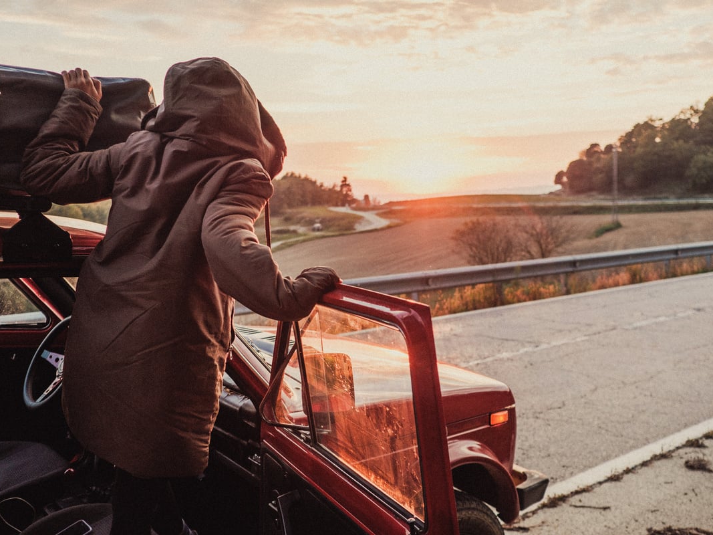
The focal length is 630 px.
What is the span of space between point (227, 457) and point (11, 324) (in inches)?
83.0

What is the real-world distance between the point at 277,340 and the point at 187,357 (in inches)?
11.5

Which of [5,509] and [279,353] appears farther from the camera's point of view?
[5,509]

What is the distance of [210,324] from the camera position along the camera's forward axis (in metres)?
2.00

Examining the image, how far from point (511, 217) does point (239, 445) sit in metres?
21.6

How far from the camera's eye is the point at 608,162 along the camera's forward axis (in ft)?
251

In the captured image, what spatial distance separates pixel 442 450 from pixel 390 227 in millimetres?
44842

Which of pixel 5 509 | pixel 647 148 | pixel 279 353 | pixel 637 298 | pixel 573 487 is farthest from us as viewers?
pixel 647 148

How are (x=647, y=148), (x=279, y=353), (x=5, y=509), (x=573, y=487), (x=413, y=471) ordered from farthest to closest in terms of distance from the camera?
1. (x=647, y=148)
2. (x=573, y=487)
3. (x=5, y=509)
4. (x=279, y=353)
5. (x=413, y=471)

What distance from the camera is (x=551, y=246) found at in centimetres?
2074

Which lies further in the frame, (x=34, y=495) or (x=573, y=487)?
(x=573, y=487)

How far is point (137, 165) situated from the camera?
2.00 metres

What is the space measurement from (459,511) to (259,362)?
37.3 inches

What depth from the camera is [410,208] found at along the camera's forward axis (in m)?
56.5

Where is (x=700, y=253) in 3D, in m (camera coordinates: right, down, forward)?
(8.93, -0.36, 16.00)

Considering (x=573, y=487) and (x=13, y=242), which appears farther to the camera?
(x=573, y=487)

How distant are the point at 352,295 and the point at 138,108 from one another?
4.37ft

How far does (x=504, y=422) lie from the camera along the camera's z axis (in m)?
2.93

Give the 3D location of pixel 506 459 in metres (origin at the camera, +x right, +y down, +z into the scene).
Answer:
(0.72, 0.92, 2.98)

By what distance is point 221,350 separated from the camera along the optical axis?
6.81ft

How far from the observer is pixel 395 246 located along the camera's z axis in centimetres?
3595

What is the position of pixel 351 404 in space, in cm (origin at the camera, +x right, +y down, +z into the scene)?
(-2, 41, 188)

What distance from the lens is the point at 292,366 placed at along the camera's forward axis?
6.99 ft
